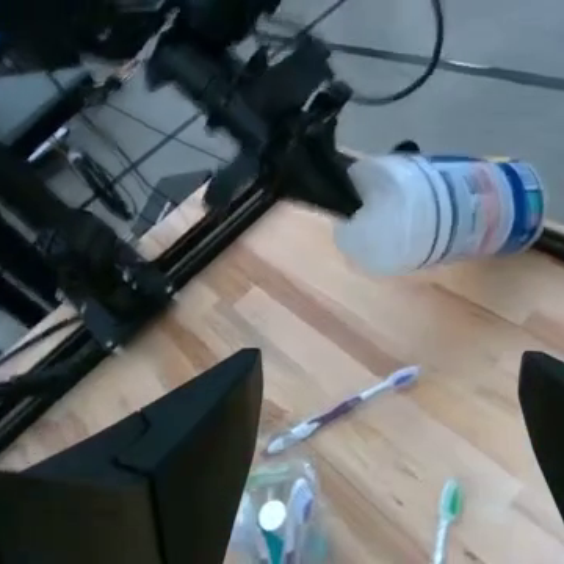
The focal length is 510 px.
To center on the toothbrush at x=403, y=376, the arm must translate right.
The along-axis distance from the fingertips to the white Lysol wipes canister works out to 14.3 inches.
To grasp the white Lysol wipes canister, the jaws have to slide right.
